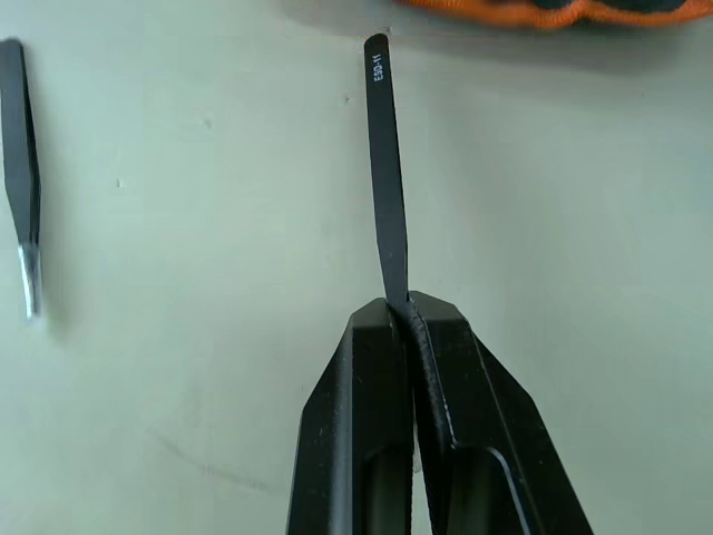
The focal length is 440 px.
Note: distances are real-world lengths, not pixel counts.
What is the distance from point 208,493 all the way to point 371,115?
0.10m

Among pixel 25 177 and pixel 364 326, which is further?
pixel 25 177

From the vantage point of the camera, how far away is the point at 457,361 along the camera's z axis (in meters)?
0.06

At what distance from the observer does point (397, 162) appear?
4.48 inches

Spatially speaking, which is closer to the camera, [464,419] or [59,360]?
[464,419]

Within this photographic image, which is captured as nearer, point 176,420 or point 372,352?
point 372,352

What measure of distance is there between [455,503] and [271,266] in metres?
0.06

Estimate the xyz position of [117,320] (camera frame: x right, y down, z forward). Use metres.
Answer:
(-0.054, 0.012, 0.099)

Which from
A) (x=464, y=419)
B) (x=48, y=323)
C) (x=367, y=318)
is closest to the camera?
(x=464, y=419)

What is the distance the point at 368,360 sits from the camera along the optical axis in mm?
64

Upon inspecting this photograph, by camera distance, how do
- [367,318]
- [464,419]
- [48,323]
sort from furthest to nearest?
[48,323]
[367,318]
[464,419]

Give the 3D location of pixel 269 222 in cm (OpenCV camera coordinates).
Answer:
(-2.0, -1.0, 10.5)

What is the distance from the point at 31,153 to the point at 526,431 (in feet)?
0.44

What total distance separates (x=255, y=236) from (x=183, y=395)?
0.04 m

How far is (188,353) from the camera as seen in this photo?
9.6 cm

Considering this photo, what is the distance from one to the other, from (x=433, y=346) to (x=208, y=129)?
87 mm

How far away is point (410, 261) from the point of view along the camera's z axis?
0.10 metres

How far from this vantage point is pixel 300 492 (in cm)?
5.4

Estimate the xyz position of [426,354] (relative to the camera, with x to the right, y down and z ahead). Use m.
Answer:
(0.011, 0.013, 0.065)

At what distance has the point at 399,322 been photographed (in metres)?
0.08

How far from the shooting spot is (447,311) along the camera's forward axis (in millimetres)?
76

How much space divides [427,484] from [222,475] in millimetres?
45

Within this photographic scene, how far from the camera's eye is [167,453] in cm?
9.0
